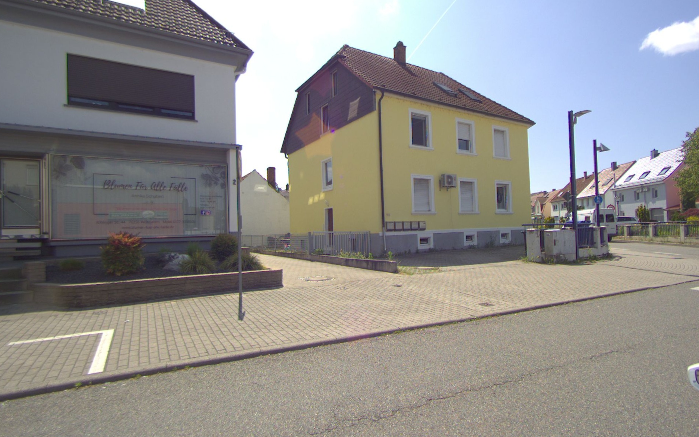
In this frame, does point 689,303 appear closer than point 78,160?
Yes

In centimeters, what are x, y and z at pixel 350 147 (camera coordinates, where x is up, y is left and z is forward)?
(333, -3, 1795)

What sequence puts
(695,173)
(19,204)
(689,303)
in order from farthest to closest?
(695,173) → (19,204) → (689,303)

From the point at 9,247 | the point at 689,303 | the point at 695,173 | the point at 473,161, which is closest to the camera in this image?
the point at 689,303

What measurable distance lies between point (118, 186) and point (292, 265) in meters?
5.61

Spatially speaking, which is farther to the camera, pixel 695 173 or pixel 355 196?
pixel 695 173

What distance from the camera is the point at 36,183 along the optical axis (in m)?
10.3

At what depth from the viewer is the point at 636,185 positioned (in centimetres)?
5766

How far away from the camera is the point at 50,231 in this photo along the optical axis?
9.97 m

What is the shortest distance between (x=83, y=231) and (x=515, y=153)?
2130 centimetres

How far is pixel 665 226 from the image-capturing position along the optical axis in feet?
89.8

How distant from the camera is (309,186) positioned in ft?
71.7

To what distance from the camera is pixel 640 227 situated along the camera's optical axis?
2776 centimetres

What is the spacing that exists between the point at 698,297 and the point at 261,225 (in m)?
26.2

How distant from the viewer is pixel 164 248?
922 centimetres

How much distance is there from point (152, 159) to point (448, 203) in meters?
13.4

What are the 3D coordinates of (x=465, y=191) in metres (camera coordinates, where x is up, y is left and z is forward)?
(1.38, -6.24, 19.67)

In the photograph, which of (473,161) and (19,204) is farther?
(473,161)

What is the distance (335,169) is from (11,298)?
14.1 m

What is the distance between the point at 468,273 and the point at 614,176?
74216 mm

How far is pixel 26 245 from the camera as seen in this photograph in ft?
33.1

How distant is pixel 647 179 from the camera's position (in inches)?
2177

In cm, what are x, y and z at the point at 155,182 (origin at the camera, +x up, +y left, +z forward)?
(105, 597, 1131)
